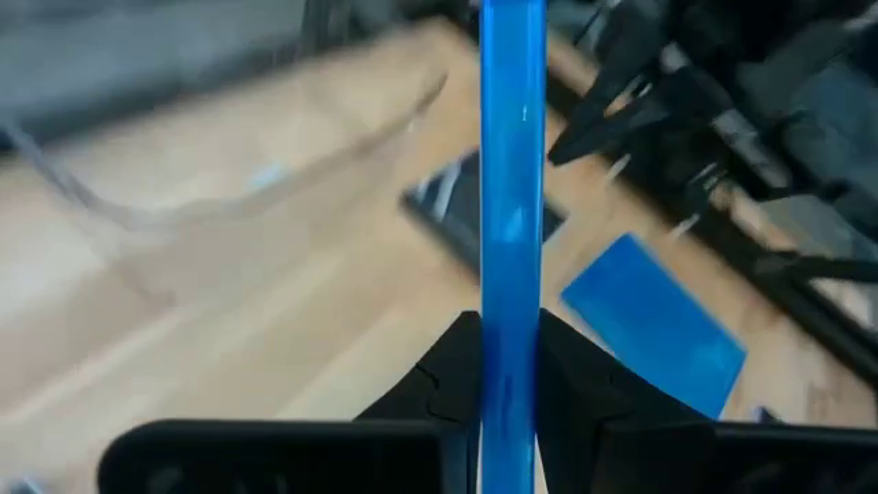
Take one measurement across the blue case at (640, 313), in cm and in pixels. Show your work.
True size ≈ 17.8 cm
Opposite edges: (592, 264), (726, 400)
Apparent size = sqrt((726 - 592)^2 + (400 - 264)^2) = 191 px
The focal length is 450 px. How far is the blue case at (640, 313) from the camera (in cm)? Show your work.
Distance = focal length * true size / apparent size = 450 * 17.8 / 191 = 41.9 cm
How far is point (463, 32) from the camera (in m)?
0.636
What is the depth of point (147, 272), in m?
0.287
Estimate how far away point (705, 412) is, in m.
0.400
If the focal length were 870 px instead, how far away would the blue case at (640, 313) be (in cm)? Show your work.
Distance = focal length * true size / apparent size = 870 * 17.8 / 191 = 81.1 cm
